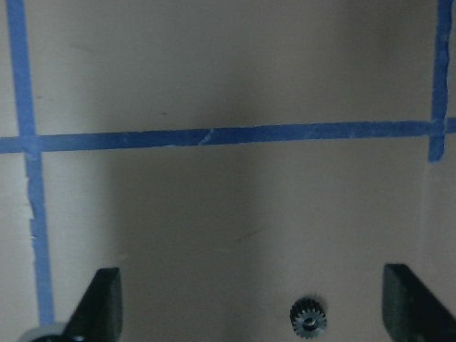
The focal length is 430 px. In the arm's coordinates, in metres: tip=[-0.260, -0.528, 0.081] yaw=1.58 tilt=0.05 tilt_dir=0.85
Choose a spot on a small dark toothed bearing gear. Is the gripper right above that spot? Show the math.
Small dark toothed bearing gear: pixel (307, 314)
Where the gripper would land: (230, 190)
Offset right in the image ≈ 0.047 m
Offset up in the image ≈ -0.080 m
Image right, in the arm's axes = (cos(yaw), sin(yaw)) = (cos(1.58), sin(1.58)) = (-0.009, 1.000)
Image up, in the arm's axes = (-sin(yaw), cos(yaw)) = (-1.000, -0.009)
Move = offset right * image right + offset up * image up = 0.047 * (-0.009, 1.000) + (-0.080) * (-1.000, -0.009) = (0.080, 0.048) m
Target = tip + move = (-0.260, -0.528) + (0.080, 0.048) = (-0.180, -0.480) m
Length of the move = sqrt(0.080^2 + 0.048^2) = 0.093 m
Lined up (within 0.02 m)? 0.093 >= 0.02, so no
